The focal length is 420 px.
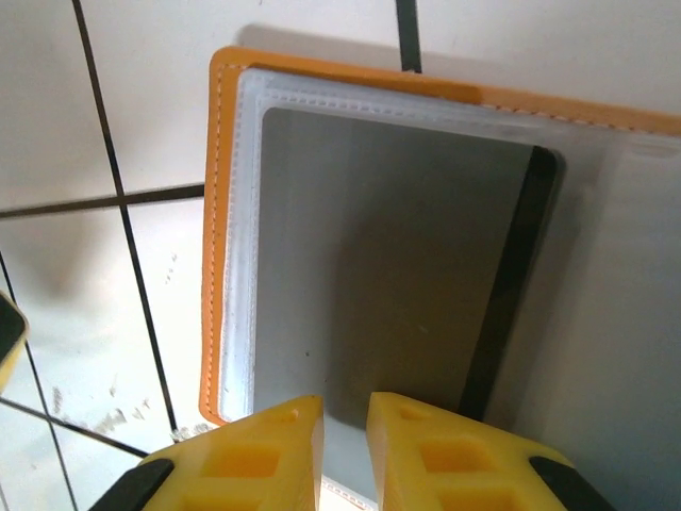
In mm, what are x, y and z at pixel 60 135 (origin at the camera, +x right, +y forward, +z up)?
(-95, 142, 42)

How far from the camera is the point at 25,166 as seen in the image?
159mm

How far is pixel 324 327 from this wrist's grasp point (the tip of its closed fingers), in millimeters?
20

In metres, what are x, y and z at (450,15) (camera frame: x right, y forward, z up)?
(0.019, 0.073, 0.043)

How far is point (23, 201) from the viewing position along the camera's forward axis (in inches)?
6.52

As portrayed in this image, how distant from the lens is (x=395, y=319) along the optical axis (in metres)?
0.084

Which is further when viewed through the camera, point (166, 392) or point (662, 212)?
point (166, 392)

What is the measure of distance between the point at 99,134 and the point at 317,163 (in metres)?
0.087

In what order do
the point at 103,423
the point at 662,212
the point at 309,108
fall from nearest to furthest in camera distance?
the point at 662,212
the point at 309,108
the point at 103,423

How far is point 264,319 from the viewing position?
0.337 feet

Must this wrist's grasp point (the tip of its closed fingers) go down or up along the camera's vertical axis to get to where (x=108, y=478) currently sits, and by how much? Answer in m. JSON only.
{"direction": "down", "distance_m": 0.065}

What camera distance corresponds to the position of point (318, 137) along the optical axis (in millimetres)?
84

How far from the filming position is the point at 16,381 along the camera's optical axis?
215mm

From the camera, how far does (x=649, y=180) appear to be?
6.1cm

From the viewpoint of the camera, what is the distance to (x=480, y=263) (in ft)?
0.239

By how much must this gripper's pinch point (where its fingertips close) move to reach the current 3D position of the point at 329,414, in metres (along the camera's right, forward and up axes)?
(-0.005, 0.005, -0.002)

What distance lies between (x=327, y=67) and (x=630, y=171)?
2.22 inches

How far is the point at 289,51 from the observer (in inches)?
3.57

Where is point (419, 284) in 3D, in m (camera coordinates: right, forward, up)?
(0.015, 0.079, -0.005)

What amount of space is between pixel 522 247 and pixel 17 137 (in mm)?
180

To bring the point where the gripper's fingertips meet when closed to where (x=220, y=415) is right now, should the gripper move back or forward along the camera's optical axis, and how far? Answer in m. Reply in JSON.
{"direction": "forward", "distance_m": 0.030}

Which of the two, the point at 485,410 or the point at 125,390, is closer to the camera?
the point at 485,410

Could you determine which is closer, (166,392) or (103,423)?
(166,392)

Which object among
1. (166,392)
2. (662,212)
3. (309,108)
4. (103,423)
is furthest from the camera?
(103,423)

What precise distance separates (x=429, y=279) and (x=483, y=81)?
3.6 cm

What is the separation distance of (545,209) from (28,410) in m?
0.260
